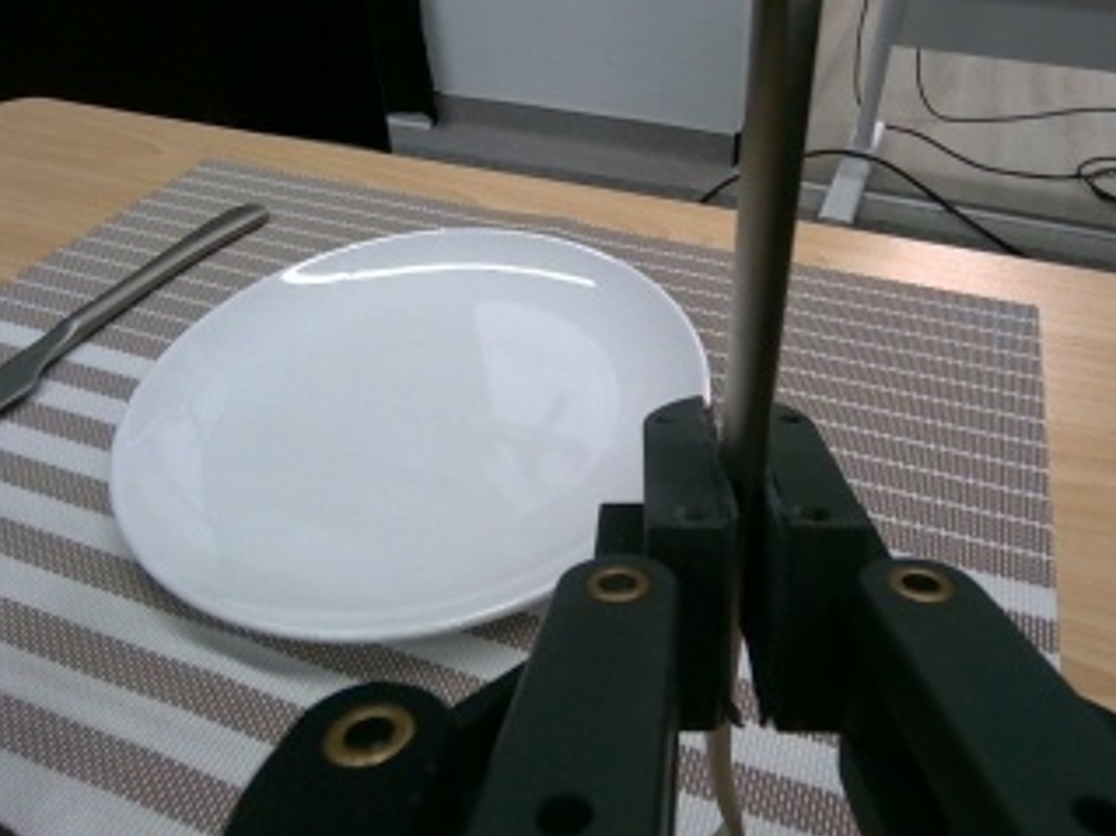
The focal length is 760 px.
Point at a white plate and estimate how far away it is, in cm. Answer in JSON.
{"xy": [407, 421], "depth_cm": 27.5}
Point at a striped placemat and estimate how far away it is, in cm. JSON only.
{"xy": [946, 372], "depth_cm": 30.0}
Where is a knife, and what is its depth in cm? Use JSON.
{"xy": [82, 323], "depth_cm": 31.3}
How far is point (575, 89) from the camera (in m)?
1.805
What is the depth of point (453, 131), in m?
1.946
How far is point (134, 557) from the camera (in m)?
0.238
